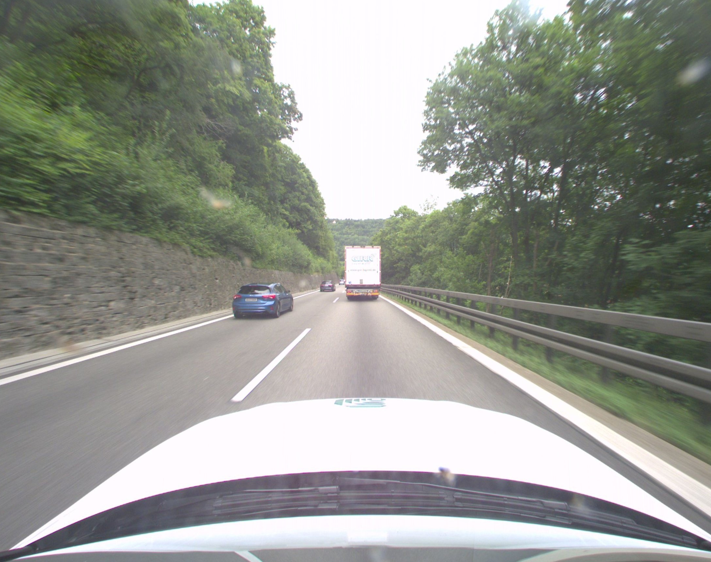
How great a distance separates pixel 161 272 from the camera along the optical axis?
446 inches

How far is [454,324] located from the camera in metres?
10.7

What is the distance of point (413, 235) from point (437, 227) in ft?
20.4

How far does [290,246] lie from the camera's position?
36156 mm

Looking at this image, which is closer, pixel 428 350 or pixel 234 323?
pixel 428 350

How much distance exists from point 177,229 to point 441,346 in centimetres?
1169

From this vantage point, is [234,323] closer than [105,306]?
No

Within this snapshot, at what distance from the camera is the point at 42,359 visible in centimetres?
634

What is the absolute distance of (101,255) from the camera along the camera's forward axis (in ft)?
29.0

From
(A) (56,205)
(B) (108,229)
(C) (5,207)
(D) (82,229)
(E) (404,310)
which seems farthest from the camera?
(E) (404,310)

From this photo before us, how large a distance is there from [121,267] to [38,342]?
11.2ft

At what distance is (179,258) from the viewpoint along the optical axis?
12.8 metres

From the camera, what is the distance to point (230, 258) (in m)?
18.5

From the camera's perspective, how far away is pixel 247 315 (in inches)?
442

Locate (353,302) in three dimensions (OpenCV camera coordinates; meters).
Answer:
(-0.12, 1.47, 22.20)

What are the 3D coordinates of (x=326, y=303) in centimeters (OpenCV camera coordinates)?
(-199, 149, 2179)

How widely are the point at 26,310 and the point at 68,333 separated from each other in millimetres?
987

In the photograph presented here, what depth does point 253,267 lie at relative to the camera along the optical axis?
22307 mm

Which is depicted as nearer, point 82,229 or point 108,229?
point 82,229

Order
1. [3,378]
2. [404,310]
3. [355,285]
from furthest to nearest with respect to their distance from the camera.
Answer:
[355,285]
[404,310]
[3,378]

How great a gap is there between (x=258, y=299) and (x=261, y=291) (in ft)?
1.02

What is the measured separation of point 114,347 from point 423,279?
43.0 meters

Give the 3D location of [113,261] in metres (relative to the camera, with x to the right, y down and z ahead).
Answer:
(-7.03, -0.55, 9.20)
